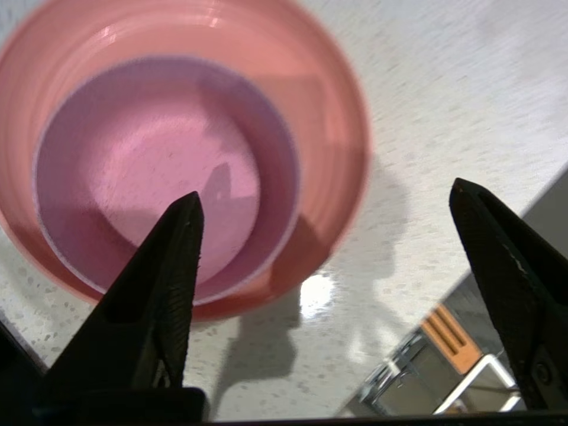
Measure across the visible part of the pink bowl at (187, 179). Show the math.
True size ≈ 12.4 cm
Opposite edges: (35, 160), (298, 194)
Size in the image = √((298 − 35)² + (194 − 160)²) = 265 px
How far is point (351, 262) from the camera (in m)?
0.256
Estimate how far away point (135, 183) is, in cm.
22.3
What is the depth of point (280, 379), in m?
0.237
